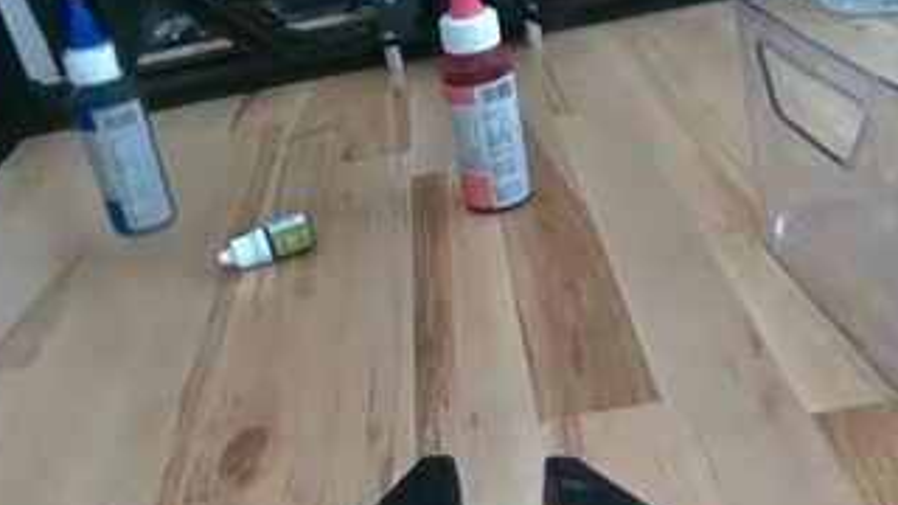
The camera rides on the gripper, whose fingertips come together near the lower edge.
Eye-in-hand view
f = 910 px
The approach depth from the fingertips to the pink-red bottle seen at x=481, y=88 is about 35 centimeters.
In the wrist camera frame, the gripper points at the pink-red bottle seen at x=481, y=88 by going up.
